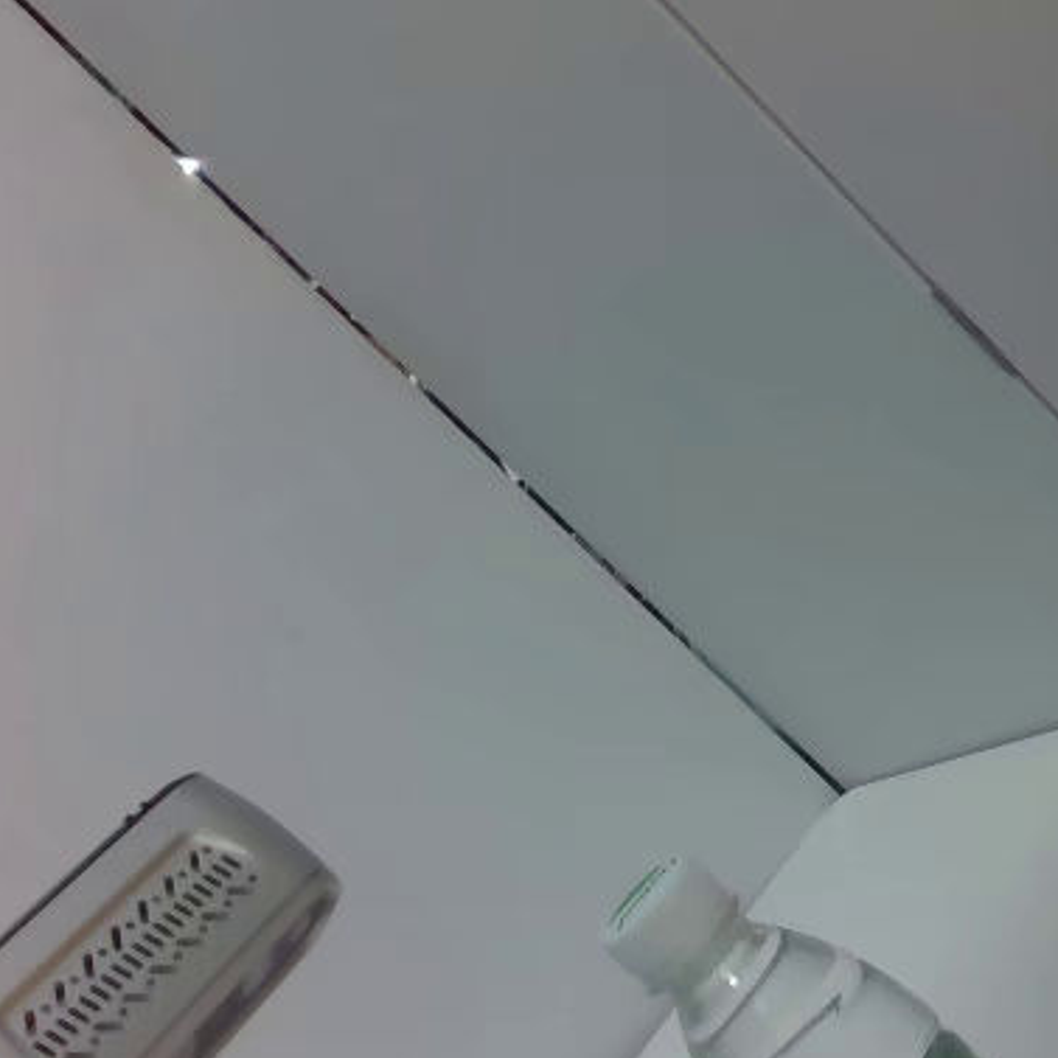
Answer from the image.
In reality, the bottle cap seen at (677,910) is 31 mm wide.
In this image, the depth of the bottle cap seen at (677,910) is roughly 424 mm.
